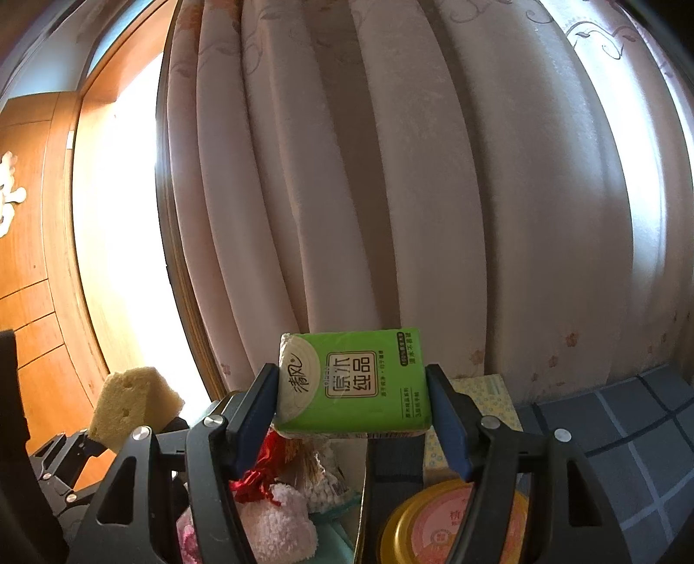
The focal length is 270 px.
Operator: What's farther from the viewpoint: pixel (263, 475) or the green tissue pack at (354, 384)?
Robot: The farther one is pixel (263, 475).
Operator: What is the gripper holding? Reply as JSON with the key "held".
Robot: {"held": "green tissue pack"}
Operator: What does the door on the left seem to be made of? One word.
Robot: Wood
Operator: depth from camera for pixel (272, 86)
Robot: About 180 millimeters from the camera.
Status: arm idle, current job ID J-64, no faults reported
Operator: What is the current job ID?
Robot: The current job ID is J-64.
Operator: Could you estimate how far pixel (365, 374) is from the camera?
Robot: Close to 108 millimeters.
Operator: Of pixel (345, 85) and pixel (193, 263), which is a longer way from the camera?
Robot: Pixel (193, 263) sits farther back.
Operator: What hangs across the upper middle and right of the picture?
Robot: It is a long, pale curtain.
